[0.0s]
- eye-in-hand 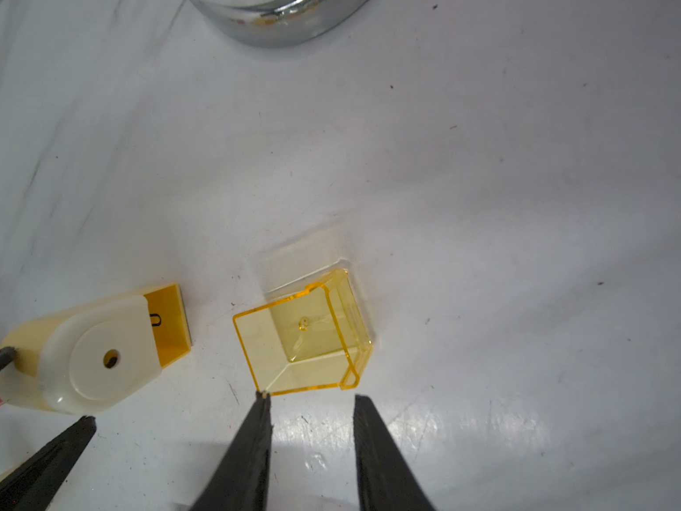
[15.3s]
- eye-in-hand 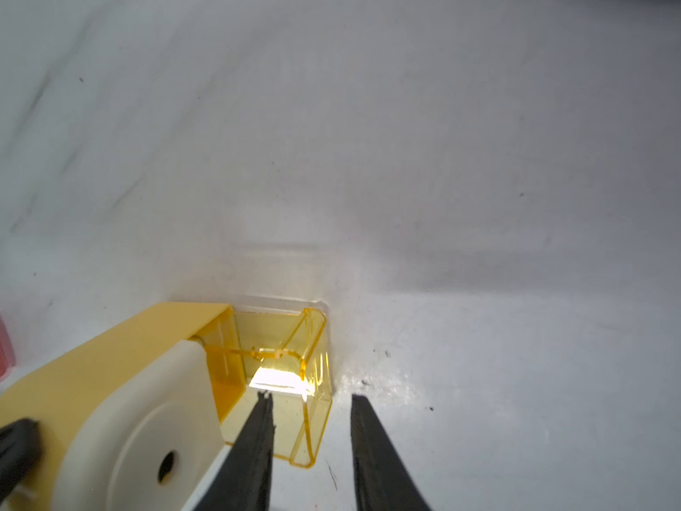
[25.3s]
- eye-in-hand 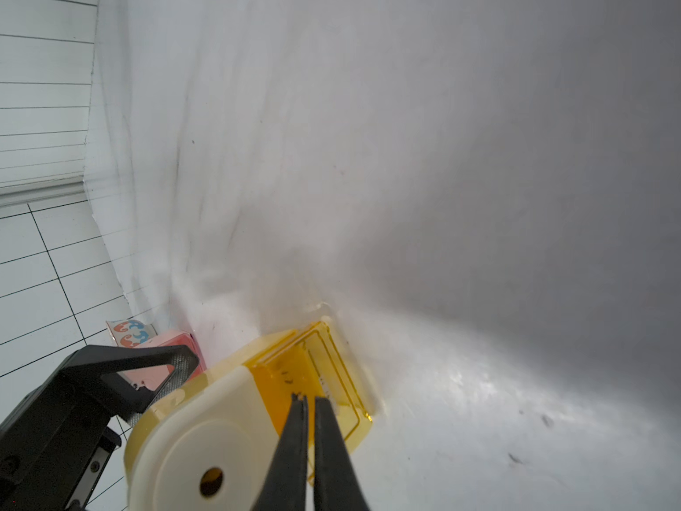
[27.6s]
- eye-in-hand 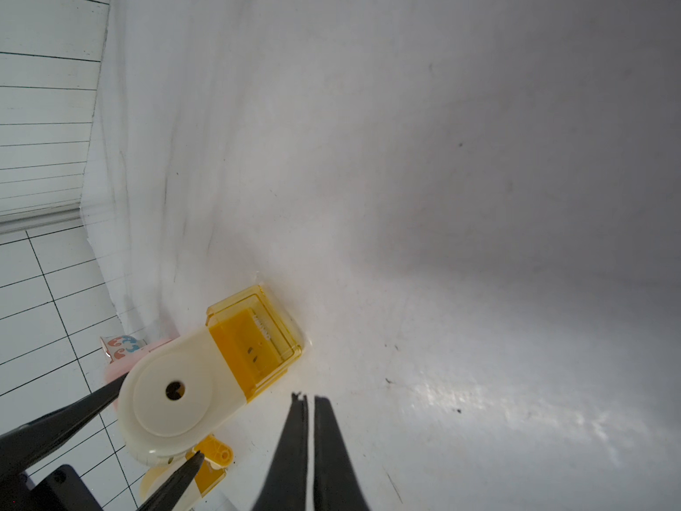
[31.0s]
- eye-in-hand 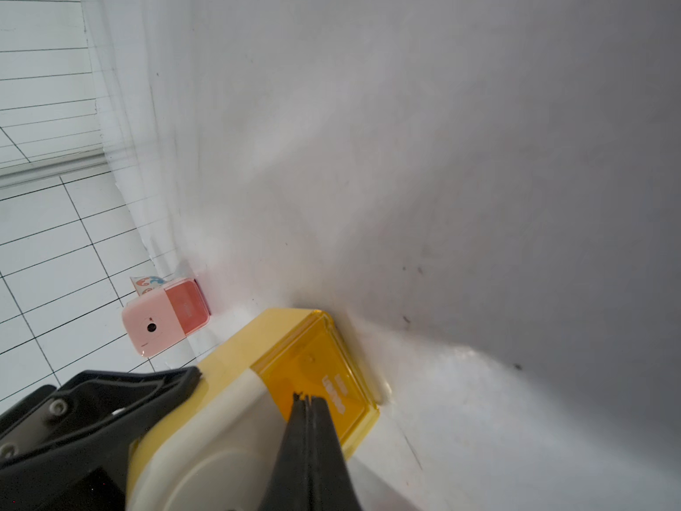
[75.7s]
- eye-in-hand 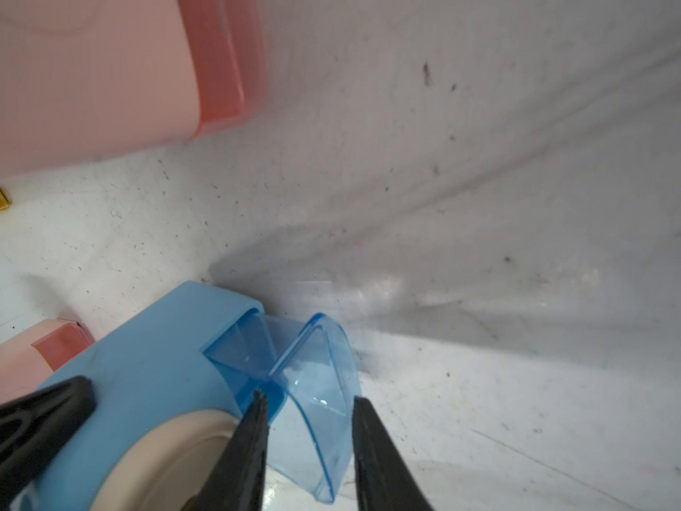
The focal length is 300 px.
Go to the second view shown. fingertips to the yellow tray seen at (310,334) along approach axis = 0.042 m
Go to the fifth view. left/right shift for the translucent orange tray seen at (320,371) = 0.003 m to the right
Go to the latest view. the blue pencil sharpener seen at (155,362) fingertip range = 0.056 m
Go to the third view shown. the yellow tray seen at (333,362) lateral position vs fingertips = 0.009 m to the right
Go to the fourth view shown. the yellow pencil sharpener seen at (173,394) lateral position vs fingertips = 0.068 m to the left
